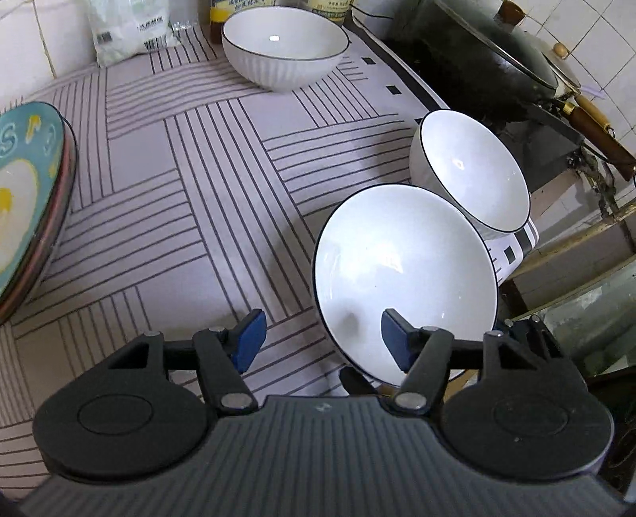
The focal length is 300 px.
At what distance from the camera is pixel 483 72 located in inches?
11.76

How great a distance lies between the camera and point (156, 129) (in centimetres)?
21.5

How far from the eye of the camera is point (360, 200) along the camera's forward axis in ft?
0.517

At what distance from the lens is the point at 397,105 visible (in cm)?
29.9

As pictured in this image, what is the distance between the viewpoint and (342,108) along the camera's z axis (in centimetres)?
27.4

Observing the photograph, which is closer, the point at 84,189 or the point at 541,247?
the point at 84,189

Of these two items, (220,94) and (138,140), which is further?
(220,94)

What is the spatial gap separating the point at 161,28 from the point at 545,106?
1.655 ft

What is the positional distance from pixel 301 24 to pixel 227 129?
0.149 metres

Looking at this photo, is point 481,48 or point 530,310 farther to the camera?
point 530,310

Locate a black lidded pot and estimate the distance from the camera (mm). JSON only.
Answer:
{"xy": [485, 52], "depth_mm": 273}

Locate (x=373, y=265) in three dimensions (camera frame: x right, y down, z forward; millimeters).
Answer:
(30, 12, 168)

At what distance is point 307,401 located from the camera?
6.0cm

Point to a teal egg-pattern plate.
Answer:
[28,191]

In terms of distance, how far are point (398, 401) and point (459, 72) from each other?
0.419 m

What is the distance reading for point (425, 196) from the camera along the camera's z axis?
169mm

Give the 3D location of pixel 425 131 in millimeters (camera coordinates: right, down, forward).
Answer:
(85, -92, 217)

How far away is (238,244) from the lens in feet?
0.641

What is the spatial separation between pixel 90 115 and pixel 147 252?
172mm
